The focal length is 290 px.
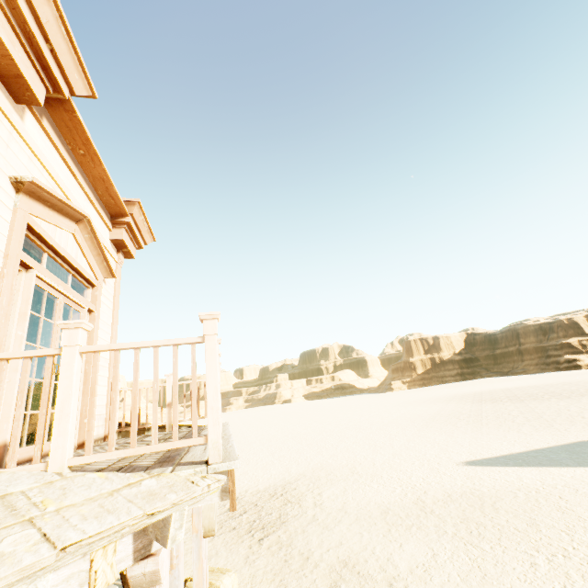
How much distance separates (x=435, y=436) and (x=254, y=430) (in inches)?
956

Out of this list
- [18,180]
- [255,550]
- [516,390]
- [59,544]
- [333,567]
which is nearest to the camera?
[59,544]

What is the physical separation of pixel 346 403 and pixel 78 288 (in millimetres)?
67044

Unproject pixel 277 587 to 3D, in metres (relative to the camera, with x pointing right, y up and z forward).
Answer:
(-0.34, -6.19, 6.20)

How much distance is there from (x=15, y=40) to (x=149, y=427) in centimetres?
570

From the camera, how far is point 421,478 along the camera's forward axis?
38.1ft

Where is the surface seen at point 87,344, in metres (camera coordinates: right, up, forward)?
(-3.38, -0.82, 4.81)

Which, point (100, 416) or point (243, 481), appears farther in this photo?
point (243, 481)

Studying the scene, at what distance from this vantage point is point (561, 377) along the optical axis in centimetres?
5597

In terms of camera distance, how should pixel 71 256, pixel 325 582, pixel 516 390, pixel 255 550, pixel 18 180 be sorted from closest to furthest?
pixel 18 180, pixel 71 256, pixel 325 582, pixel 255 550, pixel 516 390

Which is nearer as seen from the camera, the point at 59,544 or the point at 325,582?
the point at 59,544

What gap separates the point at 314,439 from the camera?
2405cm

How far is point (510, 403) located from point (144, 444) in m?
35.8

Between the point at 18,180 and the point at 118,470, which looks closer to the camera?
the point at 118,470

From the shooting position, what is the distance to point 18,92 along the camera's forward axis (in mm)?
3141

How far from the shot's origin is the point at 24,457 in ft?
10.2

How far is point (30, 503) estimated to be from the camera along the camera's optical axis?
4.61 feet

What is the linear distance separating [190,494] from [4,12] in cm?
441

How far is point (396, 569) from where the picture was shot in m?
6.27

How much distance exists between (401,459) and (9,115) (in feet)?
57.2

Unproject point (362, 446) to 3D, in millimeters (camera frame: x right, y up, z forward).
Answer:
(4373, -9772, 18781)

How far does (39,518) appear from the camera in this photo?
131cm

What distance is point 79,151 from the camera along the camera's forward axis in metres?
4.41
